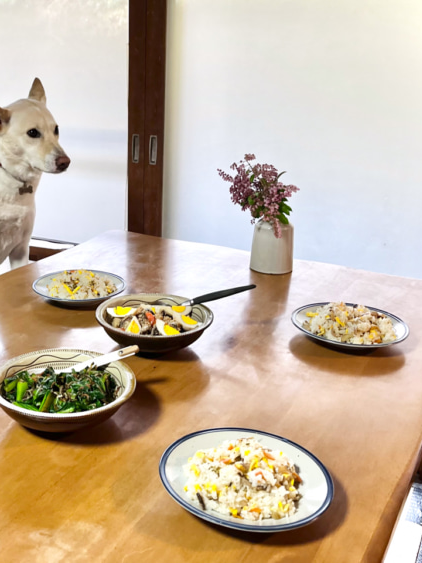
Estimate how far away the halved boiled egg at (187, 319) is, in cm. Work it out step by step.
Endpoints: (176, 306), (192, 329)
Real size ≈ 5.6 cm
Apparent size = √((192 - 176)² + (329 - 306)²) = 28 px
Focal length ≈ 600 px
Depth = focal length × real size / apparent size = 600 × 5.6 / 28 = 120.0 cm
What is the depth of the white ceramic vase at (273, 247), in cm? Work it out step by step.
Endpoints: (266, 222), (266, 274)
Real size ≈ 14.7 cm
Apparent size = 274 - 222 = 52 px
Depth = focal length × real size / apparent size = 600 × 14.7 / 52 = 169.6 cm
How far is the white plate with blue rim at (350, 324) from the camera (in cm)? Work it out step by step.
Endpoints: (290, 316), (408, 335)
Real size ≈ 25.4 cm
Apparent size = √((408 - 290)² + (335 - 316)²) = 120 px
Depth = focal length × real size / apparent size = 600 × 25.4 / 120 = 127.0 cm
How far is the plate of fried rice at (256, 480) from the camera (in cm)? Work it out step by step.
Endpoints: (160, 458), (331, 501)
Real size ≈ 21.8 cm
Apparent size = √((331 - 160)² + (501 - 458)²) = 176 px
Depth = focal length × real size / apparent size = 600 × 21.8 / 176 = 74.3 cm
